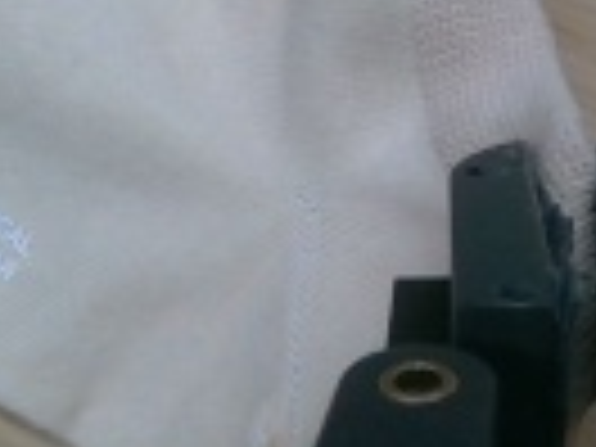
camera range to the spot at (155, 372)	0.11 metres
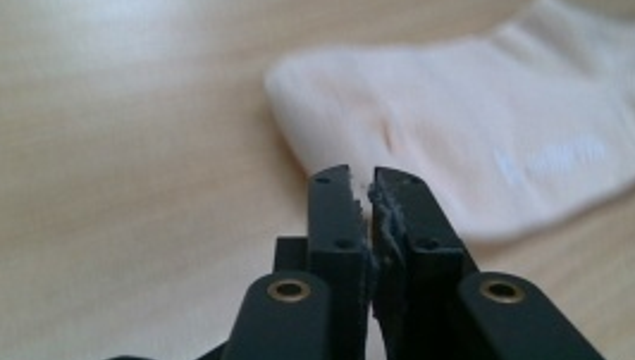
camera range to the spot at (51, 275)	0.12 metres
